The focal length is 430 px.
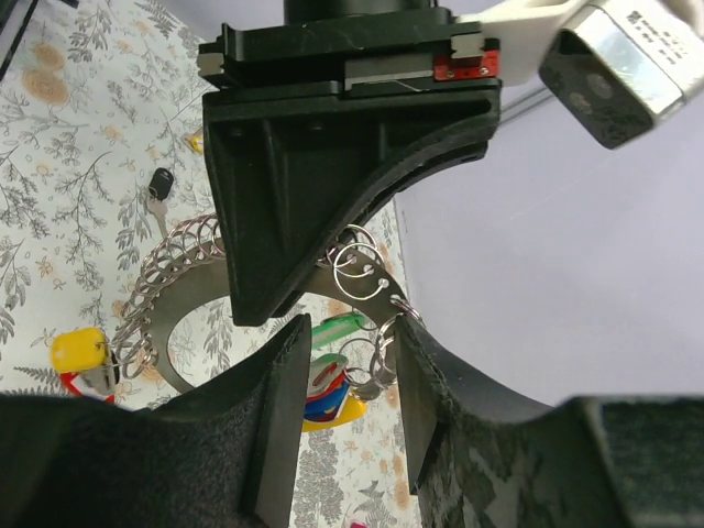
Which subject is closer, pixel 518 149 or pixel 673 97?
pixel 673 97

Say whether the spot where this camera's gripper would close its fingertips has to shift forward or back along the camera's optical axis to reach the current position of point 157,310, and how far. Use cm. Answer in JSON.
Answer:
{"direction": "forward", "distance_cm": 4.8}

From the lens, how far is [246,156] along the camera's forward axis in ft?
0.520

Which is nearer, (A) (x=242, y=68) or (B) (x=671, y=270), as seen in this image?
(A) (x=242, y=68)

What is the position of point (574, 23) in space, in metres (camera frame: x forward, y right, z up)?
(0.125, 0.065, 0.072)

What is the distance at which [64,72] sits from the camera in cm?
44.0

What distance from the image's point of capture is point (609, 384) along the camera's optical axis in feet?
2.120

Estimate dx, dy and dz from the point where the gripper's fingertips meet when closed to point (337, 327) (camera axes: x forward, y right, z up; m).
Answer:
(0.026, -0.007, -0.005)

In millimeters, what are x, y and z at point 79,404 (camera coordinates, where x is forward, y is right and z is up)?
(34, -22, -11)

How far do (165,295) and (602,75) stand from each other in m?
0.187

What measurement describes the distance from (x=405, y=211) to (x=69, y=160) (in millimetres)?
718

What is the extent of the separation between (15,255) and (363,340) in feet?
1.078

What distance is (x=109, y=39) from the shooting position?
0.502 m

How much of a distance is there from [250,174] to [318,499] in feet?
1.519

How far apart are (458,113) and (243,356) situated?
16.56 inches

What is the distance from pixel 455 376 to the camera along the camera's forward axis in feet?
0.295

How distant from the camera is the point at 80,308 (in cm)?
37.0

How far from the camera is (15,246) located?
1.141 ft

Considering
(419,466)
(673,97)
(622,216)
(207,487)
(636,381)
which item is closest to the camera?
(207,487)

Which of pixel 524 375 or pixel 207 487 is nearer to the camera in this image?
pixel 207 487

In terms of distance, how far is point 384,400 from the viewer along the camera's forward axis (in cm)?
68.9

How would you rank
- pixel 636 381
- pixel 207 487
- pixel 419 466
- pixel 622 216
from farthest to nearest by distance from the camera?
pixel 622 216, pixel 636 381, pixel 419 466, pixel 207 487

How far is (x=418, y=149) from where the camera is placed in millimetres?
137

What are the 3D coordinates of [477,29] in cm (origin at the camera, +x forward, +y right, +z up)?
(12.4, 3.5, 7.0)

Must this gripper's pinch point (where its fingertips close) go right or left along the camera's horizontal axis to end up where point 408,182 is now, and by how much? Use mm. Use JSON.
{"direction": "right", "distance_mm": 22}

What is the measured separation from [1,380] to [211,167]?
0.934 ft

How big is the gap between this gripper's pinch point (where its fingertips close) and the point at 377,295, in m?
0.027
